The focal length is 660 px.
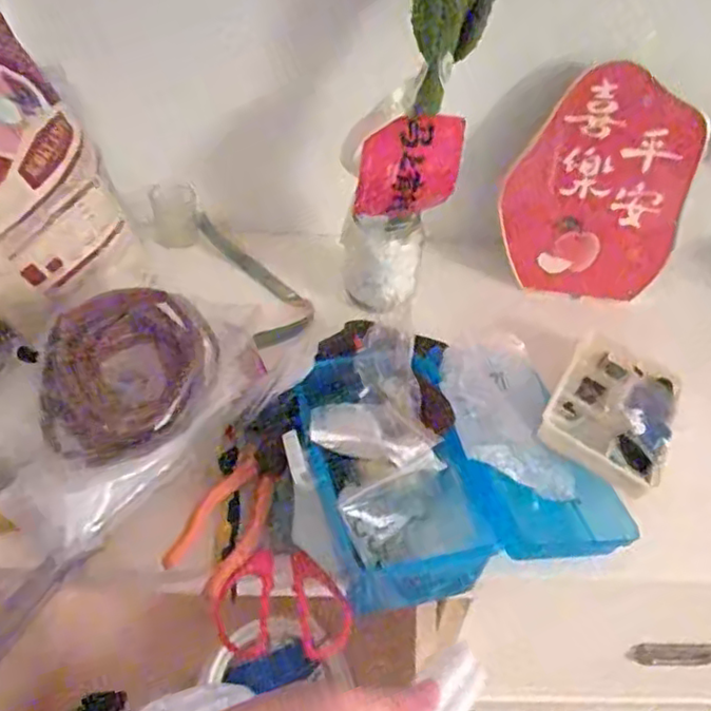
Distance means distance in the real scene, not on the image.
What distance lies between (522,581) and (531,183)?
40.7 cm

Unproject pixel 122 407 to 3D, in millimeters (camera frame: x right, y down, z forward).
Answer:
(-171, 38, 490)

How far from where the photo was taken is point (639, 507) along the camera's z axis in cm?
66.0

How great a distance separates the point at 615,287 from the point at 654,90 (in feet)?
0.65

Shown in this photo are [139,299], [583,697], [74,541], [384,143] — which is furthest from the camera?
[583,697]

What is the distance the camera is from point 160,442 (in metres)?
0.48

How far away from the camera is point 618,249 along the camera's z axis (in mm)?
712

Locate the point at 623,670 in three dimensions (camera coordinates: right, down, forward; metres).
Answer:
(0.261, 0.306, 0.646)

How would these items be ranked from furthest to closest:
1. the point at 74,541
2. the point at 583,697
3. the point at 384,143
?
1. the point at 583,697
2. the point at 384,143
3. the point at 74,541

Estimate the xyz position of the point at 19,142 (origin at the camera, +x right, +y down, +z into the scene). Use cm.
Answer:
(-26.5, -16.7, 52.4)

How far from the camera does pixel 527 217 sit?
707mm

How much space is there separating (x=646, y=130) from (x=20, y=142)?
1.869ft

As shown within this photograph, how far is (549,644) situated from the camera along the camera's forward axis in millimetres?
657

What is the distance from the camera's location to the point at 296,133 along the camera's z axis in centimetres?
74.9

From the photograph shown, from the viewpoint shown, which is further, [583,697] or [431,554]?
[583,697]

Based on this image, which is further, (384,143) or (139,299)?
(384,143)

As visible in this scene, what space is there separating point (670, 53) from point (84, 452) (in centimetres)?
67.9

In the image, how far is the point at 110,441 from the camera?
1.569ft

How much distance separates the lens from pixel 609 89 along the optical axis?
640 mm

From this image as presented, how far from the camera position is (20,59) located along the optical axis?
561 mm

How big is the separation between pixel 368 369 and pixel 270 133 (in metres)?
0.35

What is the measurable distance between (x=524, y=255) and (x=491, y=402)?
257mm

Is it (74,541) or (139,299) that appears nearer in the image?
(74,541)
